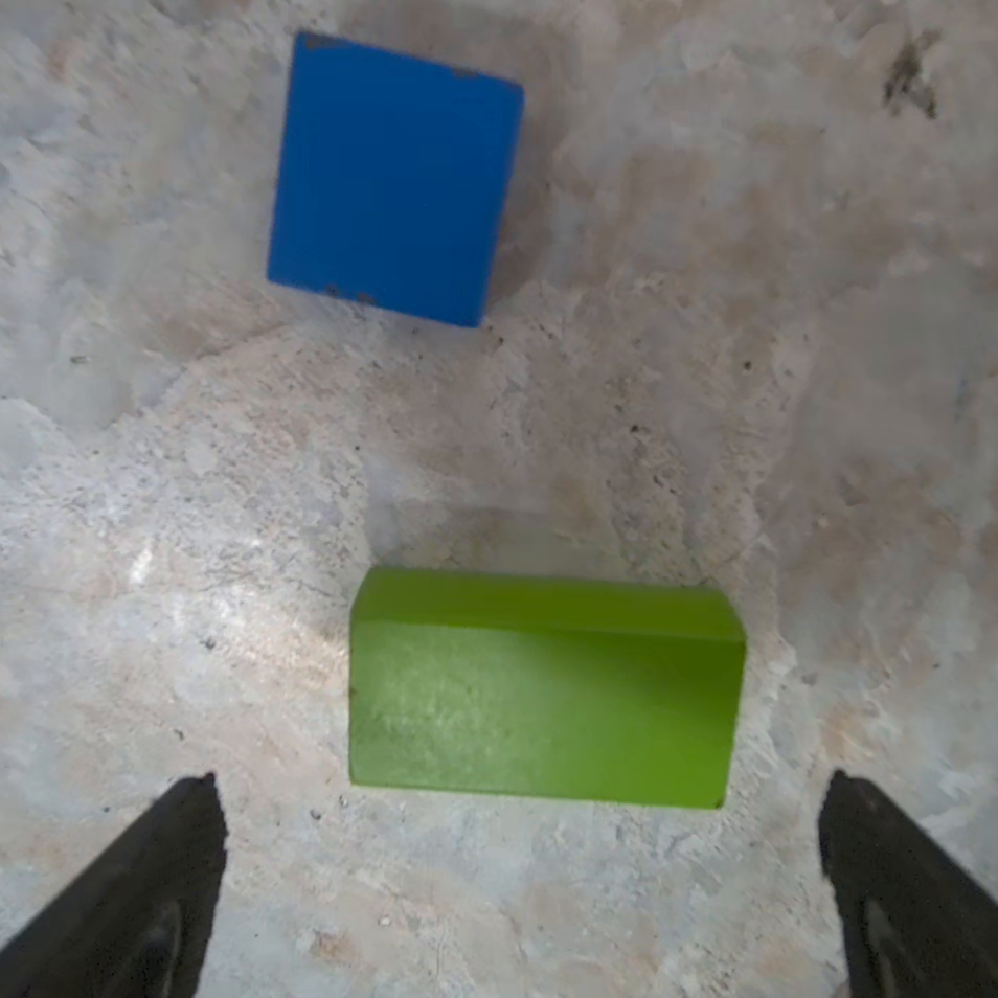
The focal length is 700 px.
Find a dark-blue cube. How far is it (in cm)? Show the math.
Position in the image: (402, 128)
Edge pixels: (281, 158), (503, 202)
Apparent size = √((503 - 281)² + (202 - 158)²) = 226 px
Actual size ≈ 3.0 cm
Distance from the camera = focal length × actual size / apparent size = 700 × 3.0 / 226 = 9.3 cm
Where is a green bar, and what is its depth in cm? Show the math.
Position in the image: (527, 686)
Edge pixels: (351, 675), (737, 699)
Apparent size = √((737 - 351)² + (699 - 675)²) = 387 px
Actual size ≈ 6.0 cm
Distance from the camera = focal length × actual size / apparent size = 700 × 6.0 / 387 = 10.9 cm
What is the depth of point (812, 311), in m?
0.11
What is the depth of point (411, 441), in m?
0.12
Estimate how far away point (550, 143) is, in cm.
10.6
